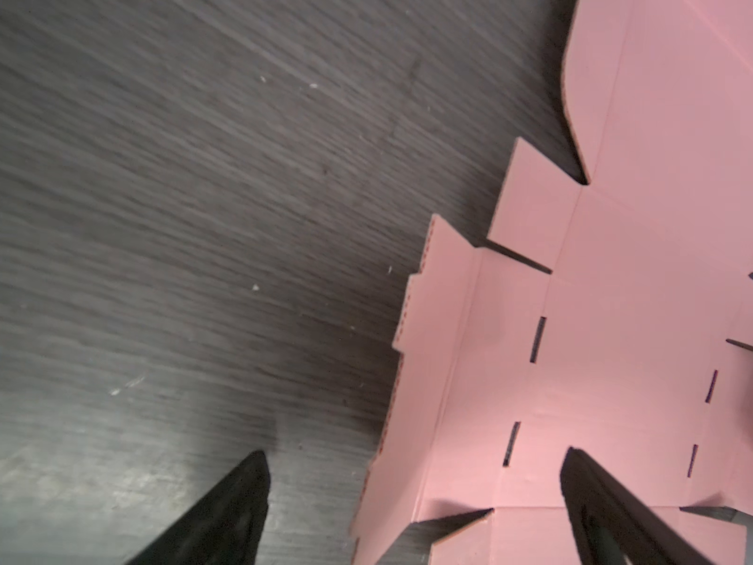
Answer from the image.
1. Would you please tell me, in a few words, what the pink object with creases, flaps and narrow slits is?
An unfolded cardboard box
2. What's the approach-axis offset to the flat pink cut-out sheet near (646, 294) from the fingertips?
8.3cm
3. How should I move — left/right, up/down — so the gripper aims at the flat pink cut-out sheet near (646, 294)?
Right: 12.2cm, then up: 0.9cm
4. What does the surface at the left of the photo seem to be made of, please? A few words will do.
Dark wood or wood-look laminate
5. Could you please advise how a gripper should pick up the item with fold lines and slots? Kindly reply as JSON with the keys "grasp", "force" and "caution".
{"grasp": "pinch a raised flap or a free edge", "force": "gentle", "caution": "avoid creasing the panels or tearing the tabs"}
